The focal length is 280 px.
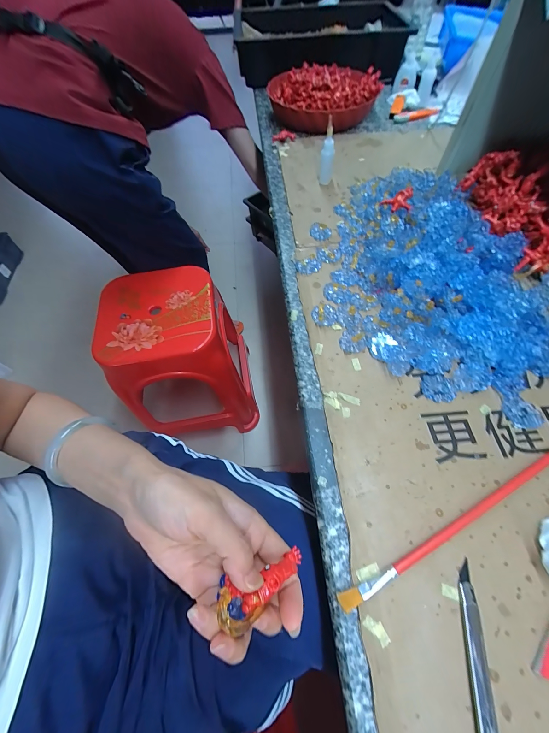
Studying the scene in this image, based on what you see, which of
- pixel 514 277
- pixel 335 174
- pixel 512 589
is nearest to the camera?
pixel 512 589

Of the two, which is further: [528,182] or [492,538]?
[528,182]

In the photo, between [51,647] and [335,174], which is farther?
[335,174]

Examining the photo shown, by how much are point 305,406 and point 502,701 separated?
24.7 centimetres

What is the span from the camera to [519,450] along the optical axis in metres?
0.267

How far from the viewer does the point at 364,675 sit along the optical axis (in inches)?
7.87

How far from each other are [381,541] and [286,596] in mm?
99

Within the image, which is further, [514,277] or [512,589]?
[514,277]

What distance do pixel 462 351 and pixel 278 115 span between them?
665 millimetres

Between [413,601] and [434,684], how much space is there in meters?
0.044

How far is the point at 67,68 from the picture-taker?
485mm

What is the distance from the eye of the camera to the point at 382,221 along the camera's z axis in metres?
0.412

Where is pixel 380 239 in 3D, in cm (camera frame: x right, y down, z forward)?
(14.7, -17.6, 38.2)

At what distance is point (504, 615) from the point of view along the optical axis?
8.18 inches

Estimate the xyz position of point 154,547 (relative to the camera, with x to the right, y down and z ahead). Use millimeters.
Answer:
(-83, 125, 191)

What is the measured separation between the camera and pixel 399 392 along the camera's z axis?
0.974ft

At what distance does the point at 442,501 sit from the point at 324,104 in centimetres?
72.0

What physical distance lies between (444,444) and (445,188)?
40.1 centimetres

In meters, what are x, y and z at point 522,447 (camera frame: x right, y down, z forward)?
(0.241, 0.079, 0.268)

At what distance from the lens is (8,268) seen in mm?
1688

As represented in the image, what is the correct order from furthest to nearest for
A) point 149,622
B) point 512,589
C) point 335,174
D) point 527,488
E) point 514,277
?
point 335,174, point 514,277, point 149,622, point 527,488, point 512,589

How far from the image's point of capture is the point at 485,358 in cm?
30.0

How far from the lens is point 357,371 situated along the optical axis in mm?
312
